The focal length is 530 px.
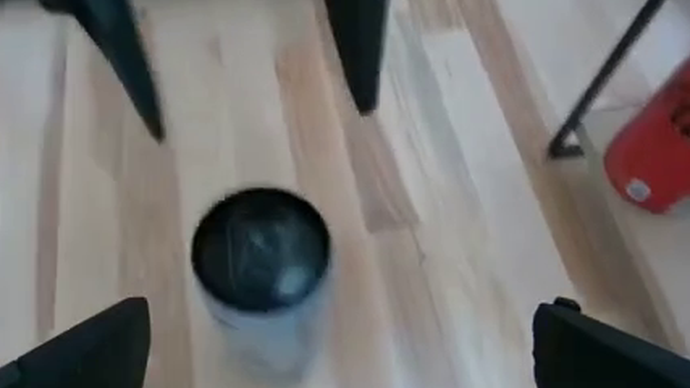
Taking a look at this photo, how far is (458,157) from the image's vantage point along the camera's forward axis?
0.417 m

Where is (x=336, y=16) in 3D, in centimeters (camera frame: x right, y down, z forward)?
(-0.4, -7.5, 23.0)

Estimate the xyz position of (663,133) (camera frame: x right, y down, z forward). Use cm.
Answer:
(17.4, -3.2, 30.5)

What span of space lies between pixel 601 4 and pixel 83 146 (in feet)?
1.558

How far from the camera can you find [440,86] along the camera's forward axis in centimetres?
45.1

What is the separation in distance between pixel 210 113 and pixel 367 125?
0.127 m

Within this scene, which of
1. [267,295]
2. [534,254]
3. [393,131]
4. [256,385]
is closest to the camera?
[267,295]

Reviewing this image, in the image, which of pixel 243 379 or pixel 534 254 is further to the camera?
pixel 534 254

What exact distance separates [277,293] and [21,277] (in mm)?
249

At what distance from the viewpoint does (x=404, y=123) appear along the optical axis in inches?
16.92

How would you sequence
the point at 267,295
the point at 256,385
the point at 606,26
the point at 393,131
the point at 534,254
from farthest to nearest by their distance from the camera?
the point at 606,26 > the point at 393,131 > the point at 534,254 > the point at 256,385 > the point at 267,295

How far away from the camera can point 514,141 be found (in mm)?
428

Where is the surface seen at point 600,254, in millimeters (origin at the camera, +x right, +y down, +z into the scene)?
(180, 44, 383)

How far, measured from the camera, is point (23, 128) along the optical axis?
0.402 m

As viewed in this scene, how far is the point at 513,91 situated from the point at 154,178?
300 mm

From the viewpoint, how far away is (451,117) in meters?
0.436

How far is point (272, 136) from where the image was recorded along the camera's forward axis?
1.361 feet

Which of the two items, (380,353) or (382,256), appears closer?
(380,353)

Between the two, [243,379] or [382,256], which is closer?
[243,379]

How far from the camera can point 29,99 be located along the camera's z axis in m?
0.417

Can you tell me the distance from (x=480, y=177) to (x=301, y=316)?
24.1cm

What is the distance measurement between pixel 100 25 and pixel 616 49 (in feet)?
0.972

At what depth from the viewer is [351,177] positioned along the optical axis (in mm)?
401
